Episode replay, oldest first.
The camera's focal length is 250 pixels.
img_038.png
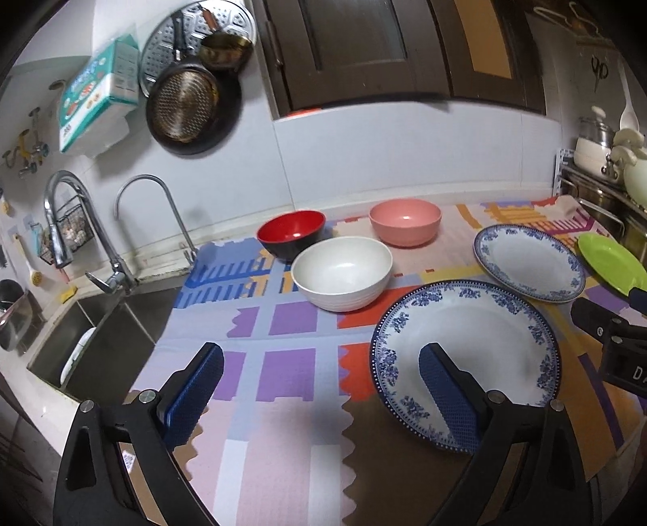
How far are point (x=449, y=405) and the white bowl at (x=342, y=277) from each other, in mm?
around 270 mm
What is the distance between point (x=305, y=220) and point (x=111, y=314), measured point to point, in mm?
around 527 mm
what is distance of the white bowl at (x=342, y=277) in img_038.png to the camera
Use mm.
around 341 mm
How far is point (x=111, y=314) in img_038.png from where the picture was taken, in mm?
around 446 mm
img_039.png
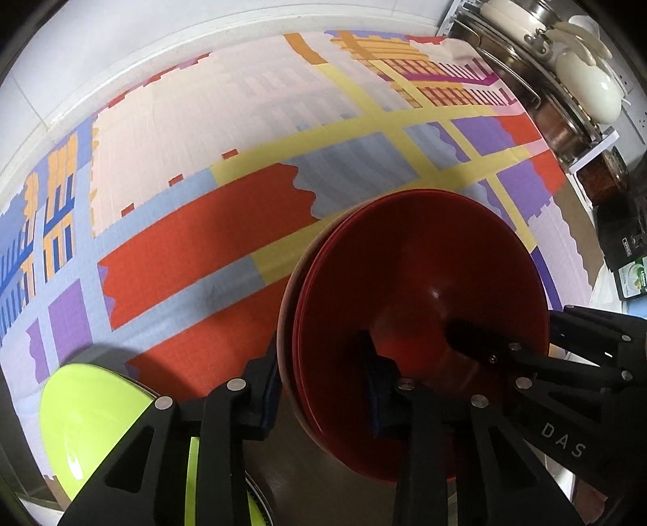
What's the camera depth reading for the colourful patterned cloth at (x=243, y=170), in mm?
around 166 mm
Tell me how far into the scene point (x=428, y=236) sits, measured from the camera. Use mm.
around 105 mm
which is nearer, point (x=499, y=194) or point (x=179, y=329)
point (x=179, y=329)
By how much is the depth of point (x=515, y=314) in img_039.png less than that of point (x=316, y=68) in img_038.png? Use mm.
269 mm
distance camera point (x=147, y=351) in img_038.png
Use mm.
around 336 mm
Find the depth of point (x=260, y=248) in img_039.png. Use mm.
around 153 mm
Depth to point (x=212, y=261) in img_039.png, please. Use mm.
around 148 mm
